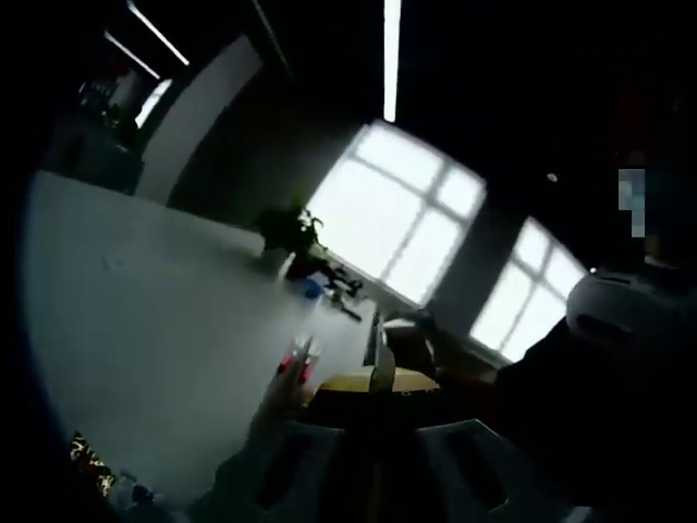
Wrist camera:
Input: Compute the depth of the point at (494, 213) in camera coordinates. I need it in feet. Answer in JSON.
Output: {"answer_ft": 7.9}
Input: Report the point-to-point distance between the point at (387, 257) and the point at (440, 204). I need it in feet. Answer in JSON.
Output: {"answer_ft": 2.8}
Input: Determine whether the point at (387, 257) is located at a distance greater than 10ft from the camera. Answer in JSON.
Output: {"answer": false}
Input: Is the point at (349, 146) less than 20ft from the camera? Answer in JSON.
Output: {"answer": true}
